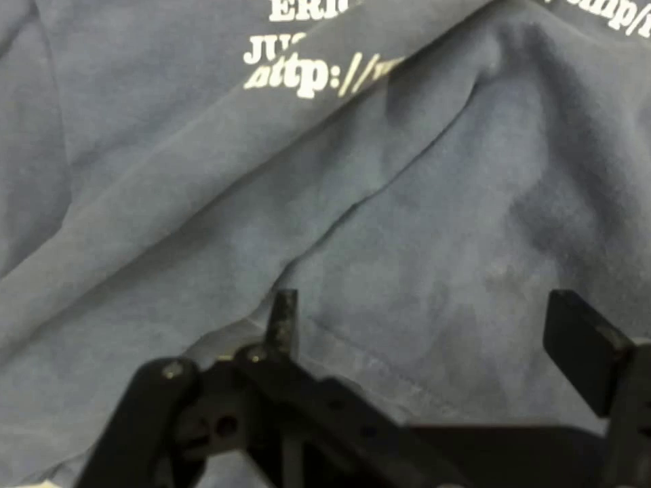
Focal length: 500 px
please estimate depth for pixel [622, 417]
A rough figure will do. 9 centimetres
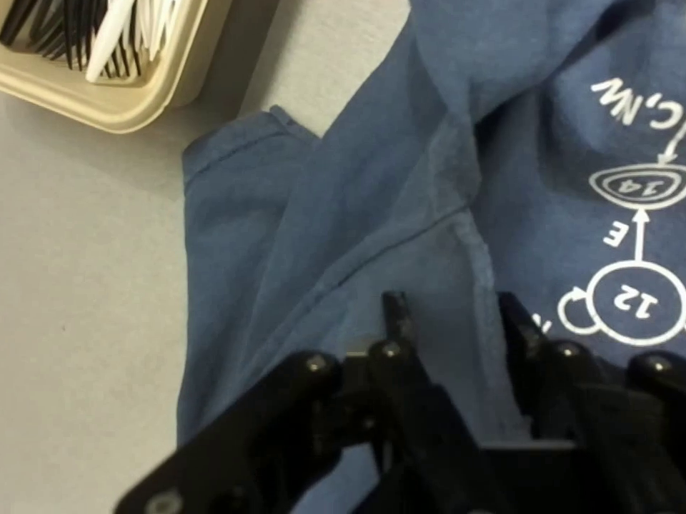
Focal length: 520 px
please estimate depth for pixel [6, 375]
A rough figure will do. 30 centimetres
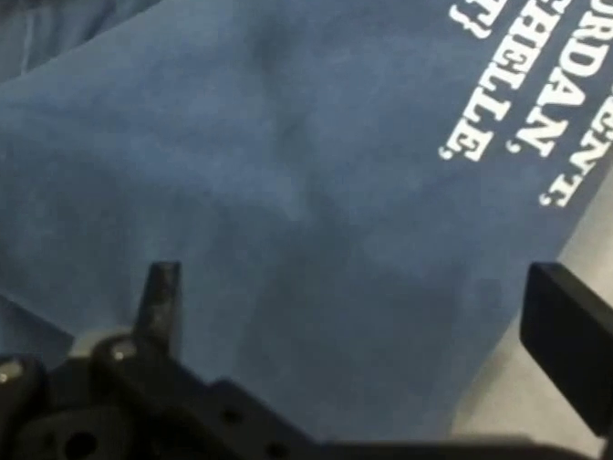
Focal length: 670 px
please estimate depth for pixel [373, 5]
A rough figure will do. 19 centimetres
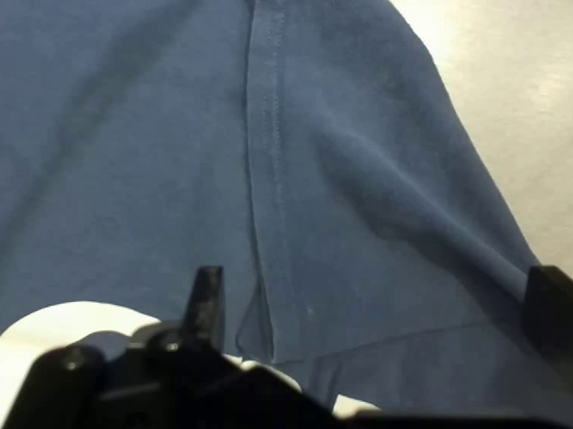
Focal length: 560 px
please estimate depth for pixel [495, 381]
A rough figure will do. 32 centimetres
